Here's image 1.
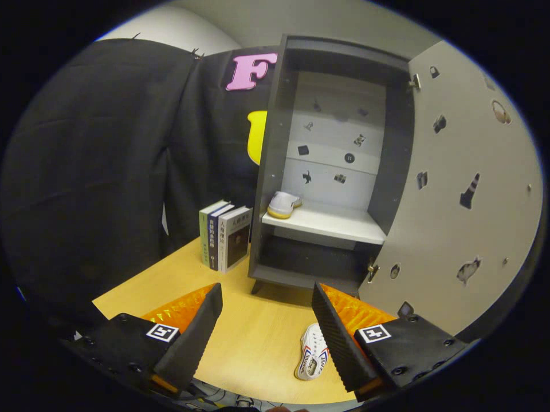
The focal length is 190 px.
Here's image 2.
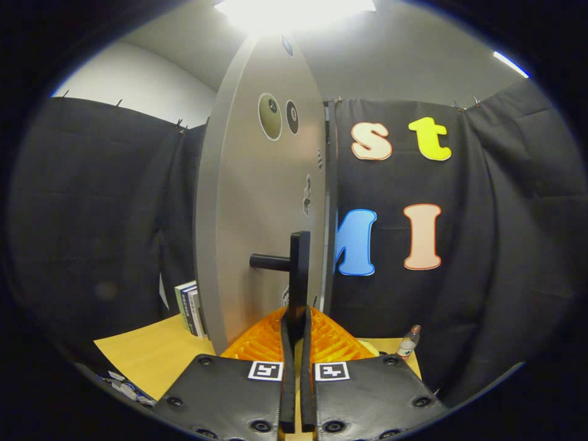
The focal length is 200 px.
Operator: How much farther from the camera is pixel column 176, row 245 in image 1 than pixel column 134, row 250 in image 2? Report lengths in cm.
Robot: 28.1
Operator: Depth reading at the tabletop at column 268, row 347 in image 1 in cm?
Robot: 35.4
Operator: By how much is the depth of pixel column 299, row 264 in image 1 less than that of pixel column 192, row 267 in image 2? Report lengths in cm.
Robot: 28.1
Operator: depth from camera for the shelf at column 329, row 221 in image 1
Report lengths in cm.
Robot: 51.7
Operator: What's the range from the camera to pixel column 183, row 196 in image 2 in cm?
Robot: 89.5
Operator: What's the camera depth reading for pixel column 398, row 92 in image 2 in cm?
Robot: 81.9
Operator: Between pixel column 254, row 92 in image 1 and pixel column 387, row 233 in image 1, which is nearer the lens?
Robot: pixel column 387, row 233 in image 1
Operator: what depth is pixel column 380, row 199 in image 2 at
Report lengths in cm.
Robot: 65.6
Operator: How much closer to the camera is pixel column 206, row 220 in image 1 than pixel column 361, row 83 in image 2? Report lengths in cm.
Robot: 29.2
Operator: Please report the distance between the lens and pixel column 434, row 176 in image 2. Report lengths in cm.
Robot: 60.0
